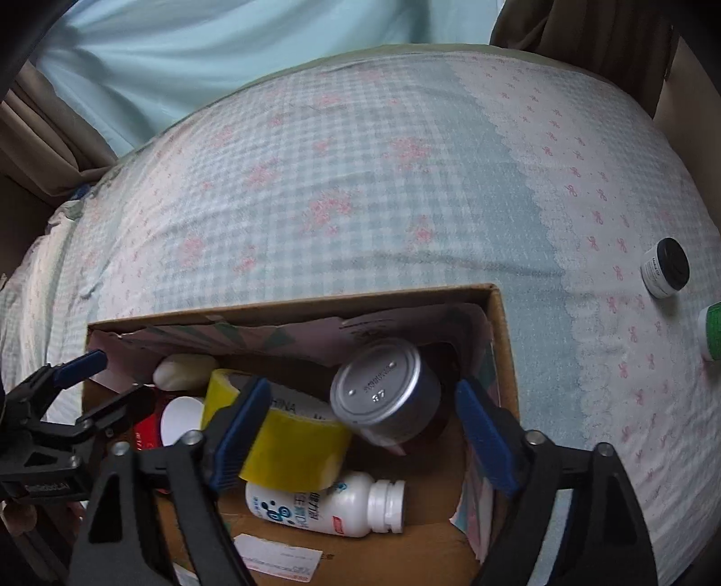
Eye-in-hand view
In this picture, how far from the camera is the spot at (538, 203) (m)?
0.208 m.

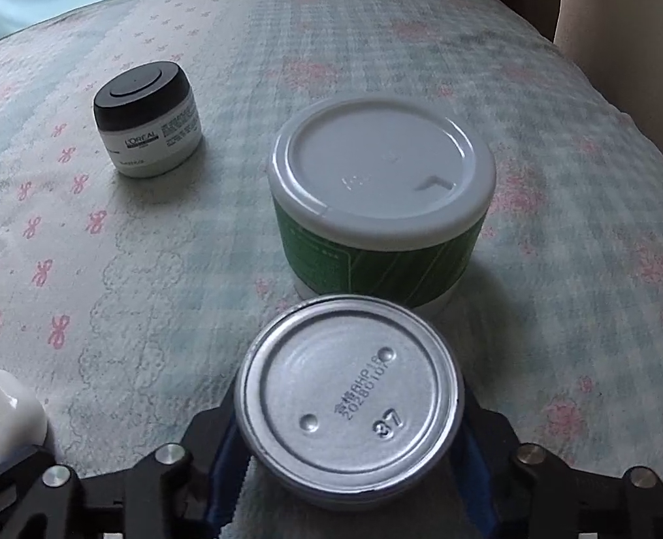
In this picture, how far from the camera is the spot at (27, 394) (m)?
0.115 m.

